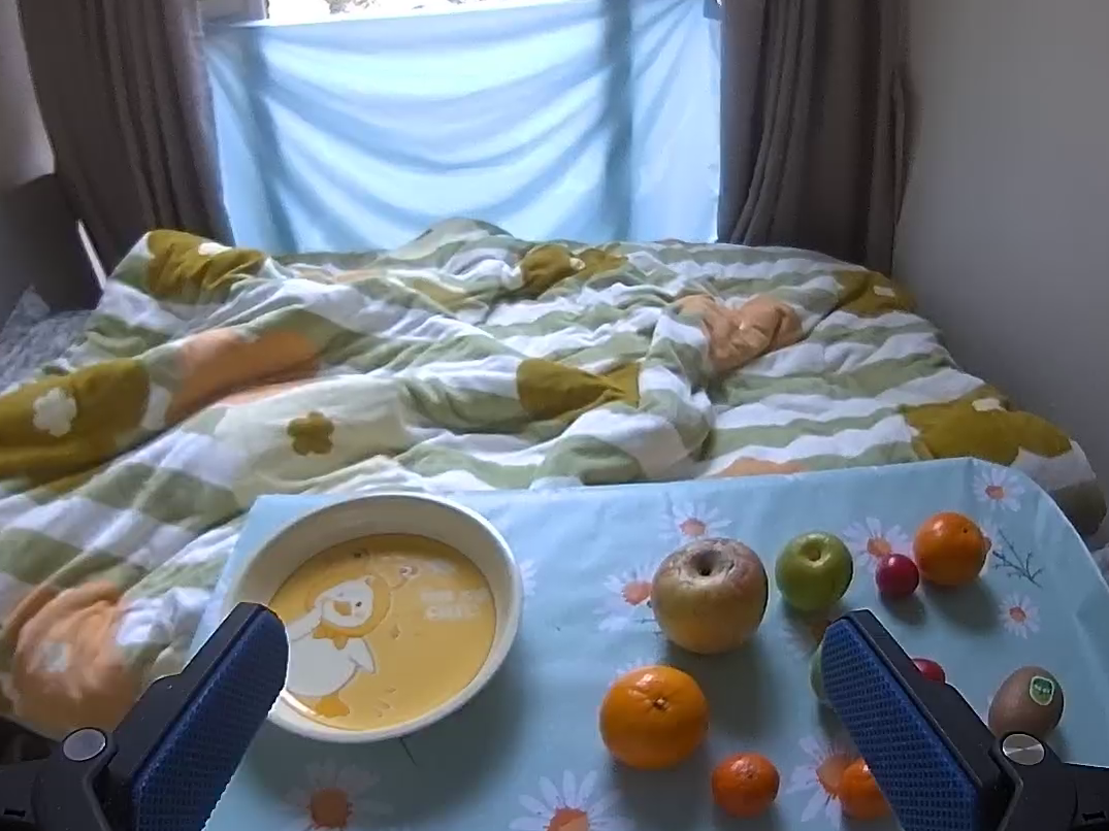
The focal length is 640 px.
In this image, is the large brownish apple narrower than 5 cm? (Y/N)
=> N
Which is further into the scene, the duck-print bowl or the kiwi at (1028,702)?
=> The duck-print bowl
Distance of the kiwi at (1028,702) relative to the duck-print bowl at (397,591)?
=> 41.9 cm
